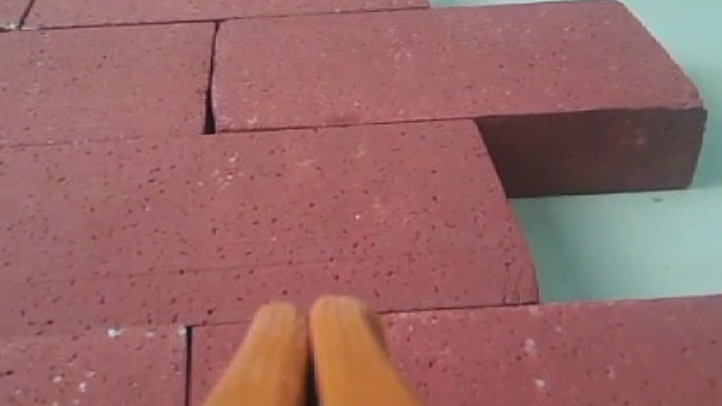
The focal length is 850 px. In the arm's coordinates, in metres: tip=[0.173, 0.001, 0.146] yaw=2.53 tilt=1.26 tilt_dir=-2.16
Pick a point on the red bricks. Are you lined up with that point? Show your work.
Red bricks: pixel (199, 218)
Spot straight below the gripper: below the picture
Error right in the picture: about -0.052 m
Error up in the picture: about 0.173 m
Picture right, in the arm's axes = (cos(yaw), sin(yaw)) = (cos(2.53), sin(2.53)) = (-0.819, 0.574)
Picture up, in the arm's axes = (-sin(yaw), cos(yaw)) = (-0.574, -0.819)
Move = error right * picture right + error up * picture up = -0.052 * (-0.819, 0.574) + 0.173 * (-0.574, -0.819) = (-0.057, -0.172) m
New position = tip + move = (0.173, 0.001) + (-0.057, -0.172) = (0.116, -0.171) m
Length of the move = sqrt((-0.057)^2 + (-0.172)^2) = 0.181 m
Lined up (within 0.02 m)? 0.181 >= 0.02, so no
